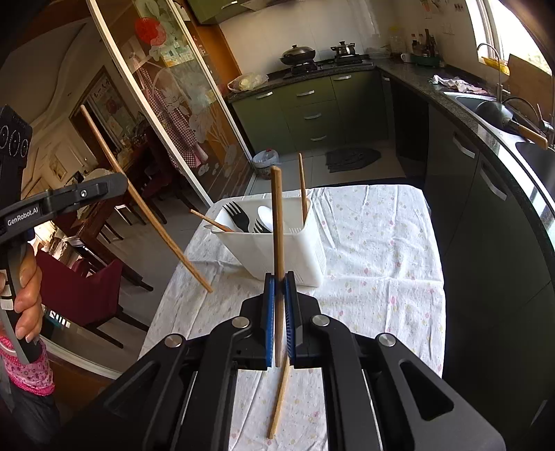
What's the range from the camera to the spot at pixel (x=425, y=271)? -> 30.0 centimetres
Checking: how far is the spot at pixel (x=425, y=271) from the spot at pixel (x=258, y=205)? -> 30.6 centimetres
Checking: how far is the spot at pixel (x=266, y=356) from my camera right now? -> 6.8 centimetres
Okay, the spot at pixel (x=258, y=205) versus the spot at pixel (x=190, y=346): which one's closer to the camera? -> the spot at pixel (x=190, y=346)
